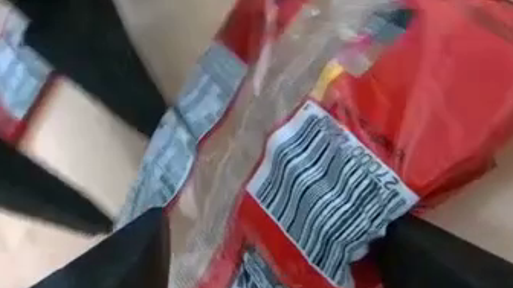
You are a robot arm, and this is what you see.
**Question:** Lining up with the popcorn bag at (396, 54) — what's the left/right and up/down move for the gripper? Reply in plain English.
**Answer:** Translate 23 mm right and 37 mm up.

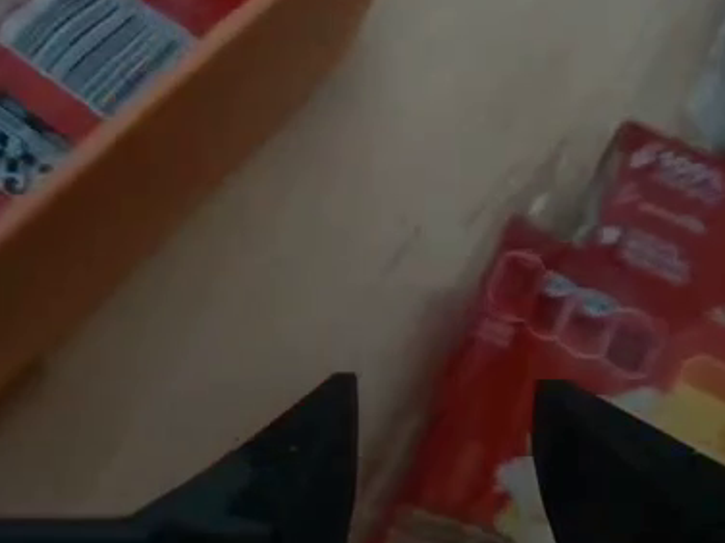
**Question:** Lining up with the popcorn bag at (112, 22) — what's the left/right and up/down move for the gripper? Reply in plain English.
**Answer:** Translate 77 mm left and 67 mm up.

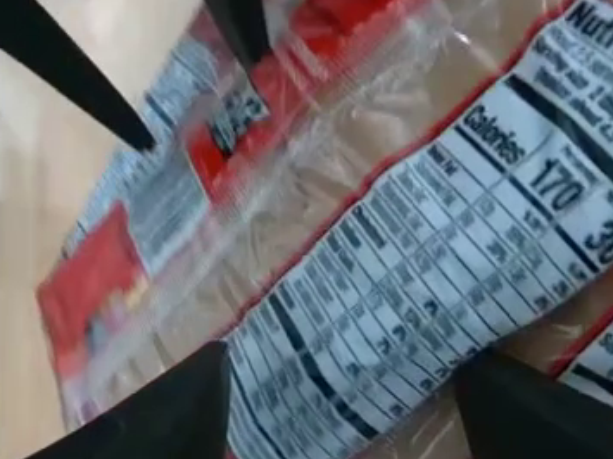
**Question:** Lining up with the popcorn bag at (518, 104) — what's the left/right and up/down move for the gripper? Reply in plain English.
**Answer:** Translate 28 mm right and 48 mm up.

